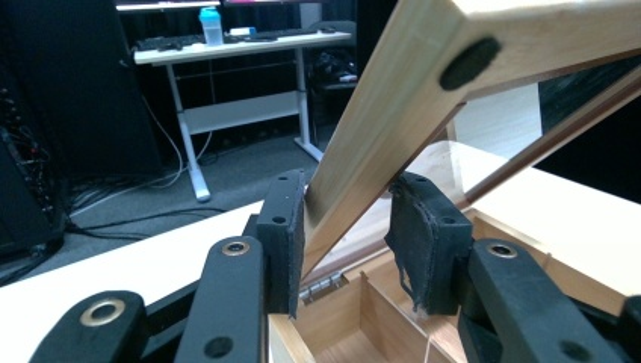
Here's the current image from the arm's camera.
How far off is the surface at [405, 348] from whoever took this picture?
Roughly 9.4 inches.

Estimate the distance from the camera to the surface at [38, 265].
Roughly 52.1 inches.

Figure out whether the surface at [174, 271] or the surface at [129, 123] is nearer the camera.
The surface at [174, 271].

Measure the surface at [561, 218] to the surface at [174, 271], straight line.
Roughly 19.4 inches.

